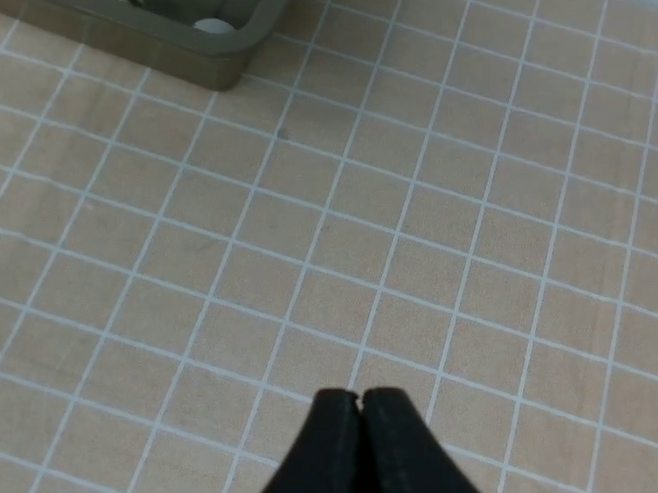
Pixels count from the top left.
<question>Find the distance between pixel (x=398, y=134) and the camera.
(A) 523 millimetres
(B) 978 millimetres
(C) 1827 millimetres</question>
<answer>A</answer>
<question>When you look at this photo, can you tell me which of the two, pixel (x=244, y=44) or pixel (x=648, y=60), is positioned farther away from the camera that took it?
(A) pixel (x=244, y=44)
(B) pixel (x=648, y=60)</question>
<answer>B</answer>
<question>Please tell me the depth of pixel (x=190, y=214) as seen from the camera.
(A) 325 millimetres
(B) 489 millimetres</question>
<answer>B</answer>
<question>Compute the depth of pixel (x=354, y=217) in camera coordinates.
(A) 316 millimetres
(B) 497 millimetres</question>
<answer>B</answer>
<question>Can you tell how far pixel (x=48, y=365) is from the camera?
(A) 447 millimetres
(B) 278 millimetres</question>
<answer>A</answer>
<question>distance from camera to pixel (x=487, y=13)?
(A) 341 millimetres
(B) 569 millimetres</question>
<answer>B</answer>
<question>Can you estimate how far pixel (x=648, y=60) is from pixel (x=354, y=217)?
(A) 52 millimetres
(B) 251 millimetres
(C) 24 millimetres
(D) 114 millimetres</question>
<answer>B</answer>
